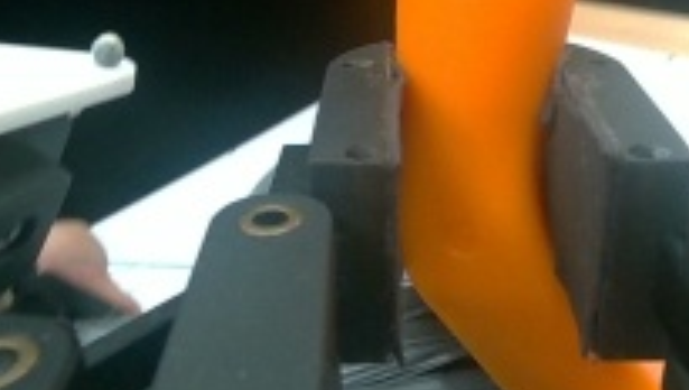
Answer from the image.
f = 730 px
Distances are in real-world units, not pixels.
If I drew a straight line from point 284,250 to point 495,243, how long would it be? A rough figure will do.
Around 3 centimeters

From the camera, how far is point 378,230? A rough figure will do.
Around 8 centimeters

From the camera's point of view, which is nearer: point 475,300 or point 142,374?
Point 142,374

